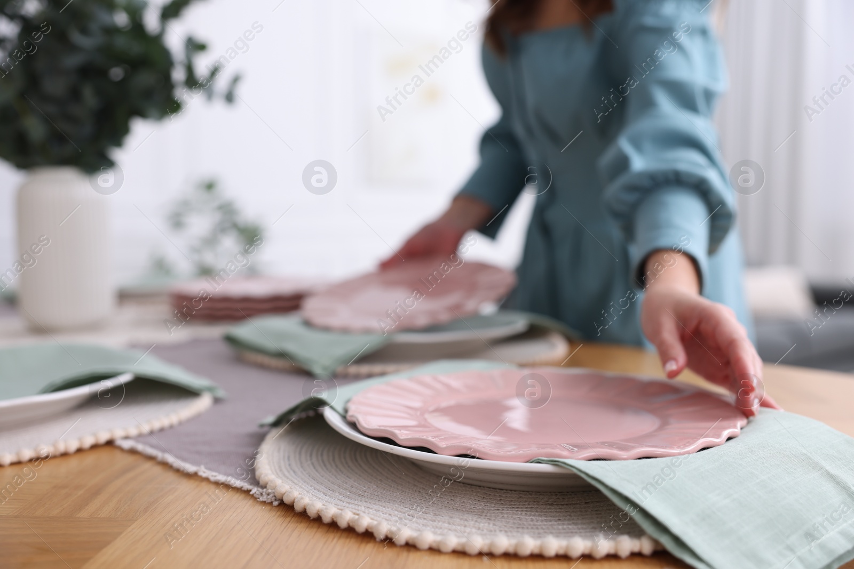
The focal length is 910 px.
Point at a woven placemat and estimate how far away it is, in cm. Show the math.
Position in the image: (433, 501)
Opposite edges: (259, 463), (658, 549)
Size in the image = √((658 − 259)² + (549 − 463)²) = 408 px
Physical size ≈ 22.9 cm
Distance from the camera = focal length × physical size ÷ size in the image = 910 × 22.9 ÷ 408 = 51.1 cm
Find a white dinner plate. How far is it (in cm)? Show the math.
Position in the image: (472, 466)
Opposite edges: (328, 422), (592, 489)
Size in the image = √((592 − 328)² + (489 − 422)²) = 272 px
Physical size ≈ 15.4 cm
Distance from the camera = focal length × physical size ÷ size in the image = 910 × 15.4 ÷ 272 = 51.5 cm
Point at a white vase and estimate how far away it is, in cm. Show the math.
Position in the image: (63, 250)
Opposite edges: (56, 166), (68, 328)
Size in the image = √((68 − 56)² + (328 − 166)²) = 162 px
Physical size ≈ 18.8 cm
Distance from the camera = focal length × physical size ÷ size in the image = 910 × 18.8 ÷ 162 = 105.6 cm
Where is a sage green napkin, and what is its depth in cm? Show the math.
Position in the image: (331, 343)
Opposite edges: (230, 343), (576, 333)
Size in the image = √((576 − 230)² + (343 − 333)²) = 346 px
Physical size ≈ 32.4 cm
Distance from the camera = focal length × physical size ÷ size in the image = 910 × 32.4 ÷ 346 = 85.2 cm
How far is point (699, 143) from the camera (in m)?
0.832
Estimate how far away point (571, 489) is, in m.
0.523
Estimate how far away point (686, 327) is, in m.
0.656
